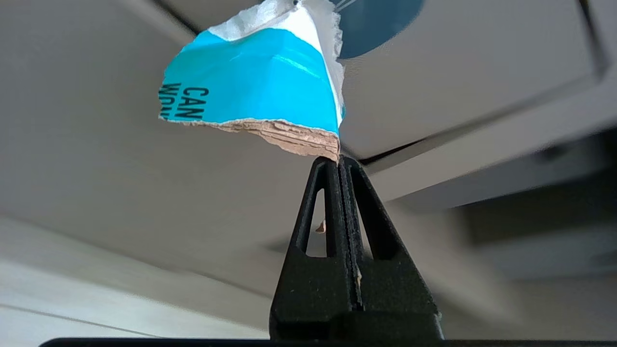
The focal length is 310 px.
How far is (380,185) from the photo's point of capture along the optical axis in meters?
0.318

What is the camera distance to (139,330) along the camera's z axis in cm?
61.3

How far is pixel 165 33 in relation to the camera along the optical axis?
179 millimetres

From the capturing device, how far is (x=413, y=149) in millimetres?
278

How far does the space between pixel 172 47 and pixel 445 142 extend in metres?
0.216

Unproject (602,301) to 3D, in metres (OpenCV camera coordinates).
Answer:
(0.702, 0.297, 0.744)

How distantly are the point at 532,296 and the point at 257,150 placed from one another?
943 mm

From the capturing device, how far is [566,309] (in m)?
0.785

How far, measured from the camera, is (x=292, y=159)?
0.286 m

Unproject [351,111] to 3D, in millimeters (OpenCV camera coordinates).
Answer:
(33, -53, 248)

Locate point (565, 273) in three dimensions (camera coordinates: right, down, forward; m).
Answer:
(0.678, 0.256, 0.819)

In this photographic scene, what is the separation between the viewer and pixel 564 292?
804mm

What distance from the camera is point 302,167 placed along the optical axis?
0.298 m

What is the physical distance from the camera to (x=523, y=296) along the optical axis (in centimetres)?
86.2
